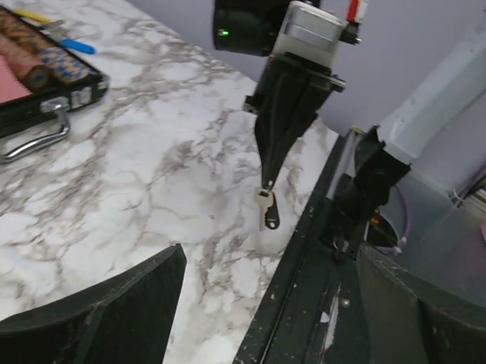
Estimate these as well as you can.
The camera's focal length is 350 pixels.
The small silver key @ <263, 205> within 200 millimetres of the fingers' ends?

Nope

